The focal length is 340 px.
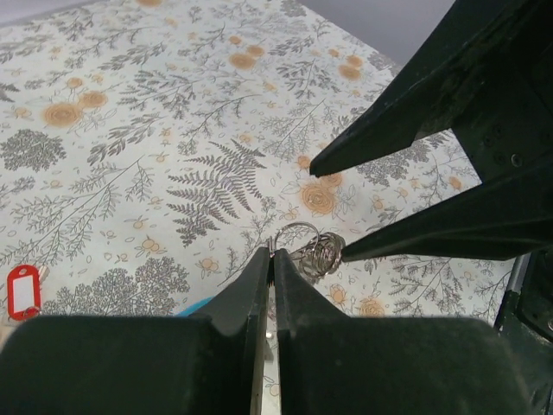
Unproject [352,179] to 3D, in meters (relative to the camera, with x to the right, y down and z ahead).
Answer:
(0.094, -0.042, 0.429)

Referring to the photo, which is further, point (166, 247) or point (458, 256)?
point (166, 247)

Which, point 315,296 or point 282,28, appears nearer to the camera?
point 315,296

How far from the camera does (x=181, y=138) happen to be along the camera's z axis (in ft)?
1.33

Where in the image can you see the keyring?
(294, 232)

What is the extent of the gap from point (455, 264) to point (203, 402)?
0.42m

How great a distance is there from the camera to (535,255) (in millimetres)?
417

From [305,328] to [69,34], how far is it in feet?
1.89

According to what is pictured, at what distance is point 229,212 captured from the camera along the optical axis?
363mm

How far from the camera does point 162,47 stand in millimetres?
492

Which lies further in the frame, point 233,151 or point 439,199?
point 439,199

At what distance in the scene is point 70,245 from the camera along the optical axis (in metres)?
0.31

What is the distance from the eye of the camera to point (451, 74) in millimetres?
125

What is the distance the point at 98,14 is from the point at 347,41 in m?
0.42

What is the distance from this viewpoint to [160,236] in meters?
0.33

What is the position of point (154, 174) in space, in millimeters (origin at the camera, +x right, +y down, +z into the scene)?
(-136, -41, 368)

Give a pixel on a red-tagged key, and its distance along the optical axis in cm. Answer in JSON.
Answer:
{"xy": [23, 291], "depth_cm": 27.4}

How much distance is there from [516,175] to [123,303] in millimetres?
293

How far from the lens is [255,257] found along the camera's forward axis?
131 mm
